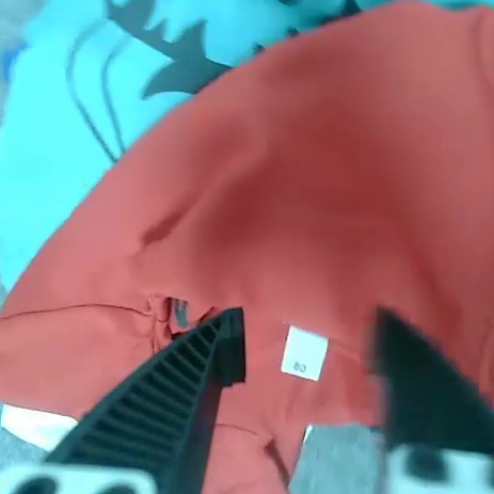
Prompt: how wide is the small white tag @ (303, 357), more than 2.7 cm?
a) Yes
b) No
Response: b

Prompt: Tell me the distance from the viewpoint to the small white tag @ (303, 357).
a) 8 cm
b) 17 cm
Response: b

